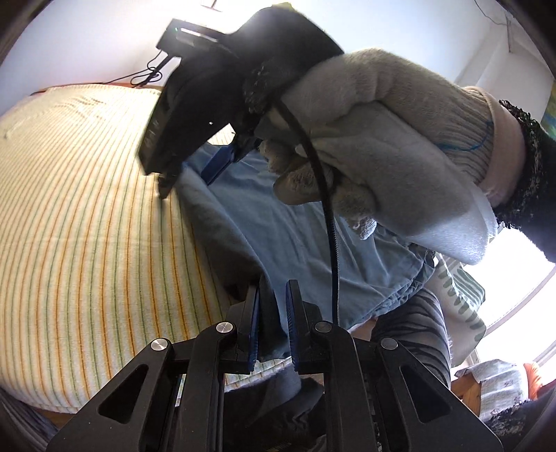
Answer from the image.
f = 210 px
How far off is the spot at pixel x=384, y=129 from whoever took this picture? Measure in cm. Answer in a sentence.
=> Relative to the camera, the spot at pixel x=384, y=129 sits at a depth of 6.2 centimetres.
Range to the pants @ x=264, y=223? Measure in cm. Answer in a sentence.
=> The pants @ x=264, y=223 has a depth from the camera of 22.0 centimetres.
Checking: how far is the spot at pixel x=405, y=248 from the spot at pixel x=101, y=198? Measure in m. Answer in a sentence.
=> Measured point to point, the spot at pixel x=405, y=248 and the spot at pixel x=101, y=198 are 0.420 metres apart.
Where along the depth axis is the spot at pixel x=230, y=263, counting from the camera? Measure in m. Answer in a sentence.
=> Relative to the camera, the spot at pixel x=230, y=263 sits at a depth of 0.146 metres.
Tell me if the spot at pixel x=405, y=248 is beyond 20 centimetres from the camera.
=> Yes
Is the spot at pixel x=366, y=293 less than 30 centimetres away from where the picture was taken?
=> Yes
